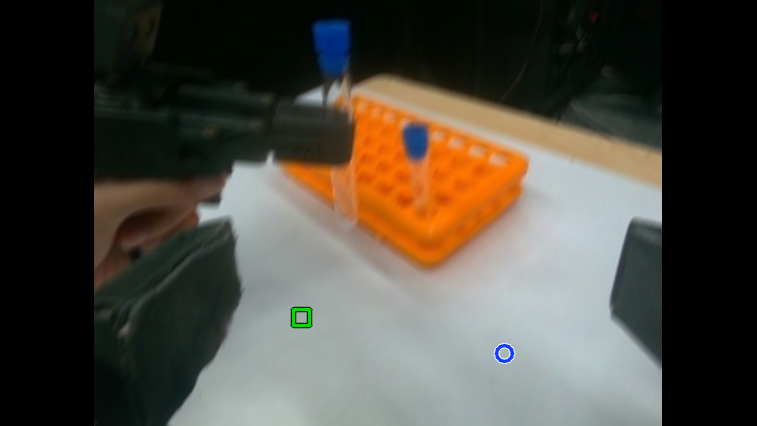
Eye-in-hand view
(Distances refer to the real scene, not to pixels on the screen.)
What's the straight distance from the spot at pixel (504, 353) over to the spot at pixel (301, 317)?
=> approx. 141 millimetres
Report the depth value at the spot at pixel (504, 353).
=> approx. 238 millimetres
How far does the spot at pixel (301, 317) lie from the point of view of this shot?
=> approx. 280 millimetres
